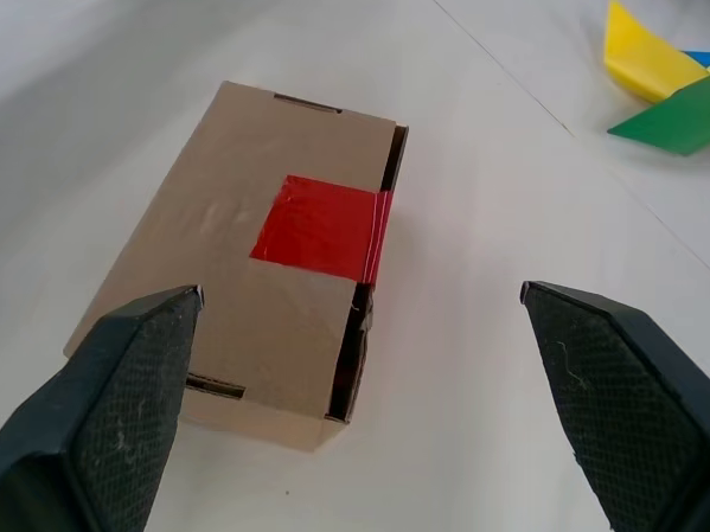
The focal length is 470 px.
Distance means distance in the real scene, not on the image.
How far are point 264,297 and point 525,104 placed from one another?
0.268 meters

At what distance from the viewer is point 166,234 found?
0.575ft

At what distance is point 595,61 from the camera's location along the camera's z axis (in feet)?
1.238

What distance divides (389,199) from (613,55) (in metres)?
0.286

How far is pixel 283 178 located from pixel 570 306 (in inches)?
5.54

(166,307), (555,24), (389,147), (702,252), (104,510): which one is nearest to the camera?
(104,510)

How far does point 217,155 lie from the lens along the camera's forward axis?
0.200 meters

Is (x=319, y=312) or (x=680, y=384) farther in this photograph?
(x=319, y=312)

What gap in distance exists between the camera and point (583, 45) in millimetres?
388

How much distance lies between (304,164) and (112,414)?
157mm

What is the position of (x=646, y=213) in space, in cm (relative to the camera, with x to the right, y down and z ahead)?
(18.5, -3.3, 29.8)

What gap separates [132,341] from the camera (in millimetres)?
68

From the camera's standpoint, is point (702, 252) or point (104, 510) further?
point (702, 252)

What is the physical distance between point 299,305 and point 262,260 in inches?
0.94

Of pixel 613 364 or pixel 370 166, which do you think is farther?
pixel 370 166

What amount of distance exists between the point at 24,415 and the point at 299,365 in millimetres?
99

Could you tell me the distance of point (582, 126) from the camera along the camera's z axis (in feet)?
1.099

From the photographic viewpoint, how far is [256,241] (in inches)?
7.05

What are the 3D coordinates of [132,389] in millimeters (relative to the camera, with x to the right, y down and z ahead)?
(-32, 18, 67)

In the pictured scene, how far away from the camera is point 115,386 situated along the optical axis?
62 mm

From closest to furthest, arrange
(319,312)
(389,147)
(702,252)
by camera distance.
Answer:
1. (319,312)
2. (389,147)
3. (702,252)

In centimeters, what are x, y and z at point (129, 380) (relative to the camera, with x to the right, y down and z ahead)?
(-3.3, 1.7, 6.7)

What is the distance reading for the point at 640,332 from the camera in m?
0.071
